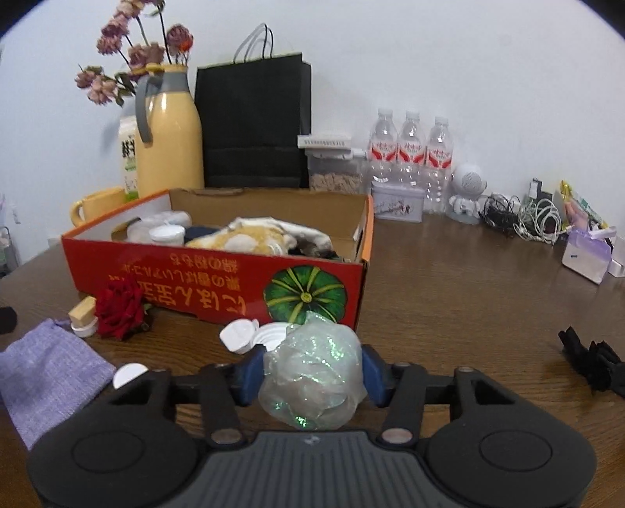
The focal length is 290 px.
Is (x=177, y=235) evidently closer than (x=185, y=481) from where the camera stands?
No

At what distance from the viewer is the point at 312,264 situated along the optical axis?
0.612ft

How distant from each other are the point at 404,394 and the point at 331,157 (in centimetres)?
49.8

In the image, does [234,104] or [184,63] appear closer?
[184,63]

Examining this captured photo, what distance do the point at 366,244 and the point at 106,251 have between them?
0.757ft

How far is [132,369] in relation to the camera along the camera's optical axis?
16.7 cm

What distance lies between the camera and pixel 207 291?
0.708 ft

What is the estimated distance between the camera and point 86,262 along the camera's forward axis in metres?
0.234

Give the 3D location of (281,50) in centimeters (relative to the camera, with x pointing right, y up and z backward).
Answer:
(-7.3, 54.3, -51.8)

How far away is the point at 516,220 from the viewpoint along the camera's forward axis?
20.80 inches

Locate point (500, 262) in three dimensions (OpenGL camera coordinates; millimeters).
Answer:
(293, 32, -387)

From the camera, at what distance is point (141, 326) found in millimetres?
216

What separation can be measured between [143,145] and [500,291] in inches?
23.83

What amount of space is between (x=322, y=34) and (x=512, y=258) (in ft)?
2.042

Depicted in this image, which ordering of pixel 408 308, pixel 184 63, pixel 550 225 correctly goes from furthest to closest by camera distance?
pixel 550 225
pixel 184 63
pixel 408 308

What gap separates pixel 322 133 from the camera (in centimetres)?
60.8

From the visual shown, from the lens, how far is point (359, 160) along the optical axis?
1.645 ft

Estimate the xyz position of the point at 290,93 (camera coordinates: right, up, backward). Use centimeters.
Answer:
(-4.3, 36.2, -47.1)

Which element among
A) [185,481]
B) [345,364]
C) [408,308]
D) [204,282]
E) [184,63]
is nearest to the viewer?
[185,481]

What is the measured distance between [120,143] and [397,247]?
2.043 feet

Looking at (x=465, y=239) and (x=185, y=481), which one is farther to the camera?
(x=465, y=239)

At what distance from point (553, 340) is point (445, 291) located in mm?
136

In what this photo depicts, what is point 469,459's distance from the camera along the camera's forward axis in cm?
4.4
